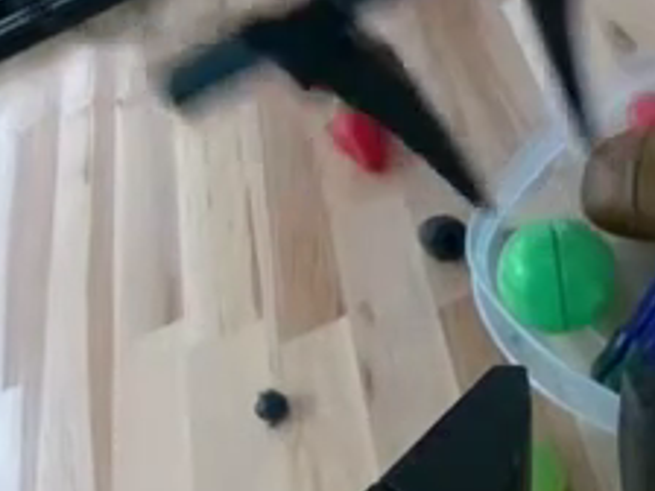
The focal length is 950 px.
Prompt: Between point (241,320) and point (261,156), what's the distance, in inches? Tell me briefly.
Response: In the real scene, point (241,320) and point (261,156) are separated by 4.5 inches, point to point.

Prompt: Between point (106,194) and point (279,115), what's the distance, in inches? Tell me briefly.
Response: In the real scene, point (106,194) and point (279,115) are separated by 4.7 inches, point to point.

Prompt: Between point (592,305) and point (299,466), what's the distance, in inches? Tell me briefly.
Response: In the real scene, point (592,305) and point (299,466) are separated by 6.0 inches, point to point.

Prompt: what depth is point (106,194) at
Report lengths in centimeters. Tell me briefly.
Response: From where the picture was taken, point (106,194) is about 62.1 centimeters away.

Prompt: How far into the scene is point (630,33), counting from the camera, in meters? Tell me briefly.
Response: Relative to the camera, point (630,33) sits at a depth of 0.493 meters.

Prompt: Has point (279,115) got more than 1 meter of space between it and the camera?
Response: no

